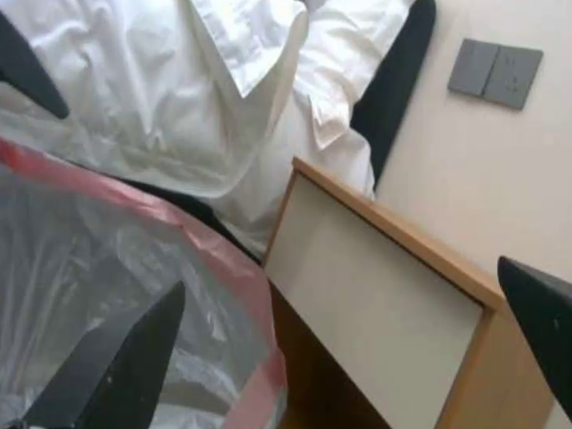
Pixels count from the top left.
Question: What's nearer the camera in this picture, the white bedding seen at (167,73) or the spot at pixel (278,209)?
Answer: white bedding seen at (167,73)

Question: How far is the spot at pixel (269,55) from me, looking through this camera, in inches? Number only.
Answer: 19.8

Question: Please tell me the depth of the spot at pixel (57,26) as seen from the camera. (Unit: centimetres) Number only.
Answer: 49.2

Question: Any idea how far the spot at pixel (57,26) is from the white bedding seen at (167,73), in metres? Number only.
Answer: 0.128

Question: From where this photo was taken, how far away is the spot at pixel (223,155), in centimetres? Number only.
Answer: 59.7

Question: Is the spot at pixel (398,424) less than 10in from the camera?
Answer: No

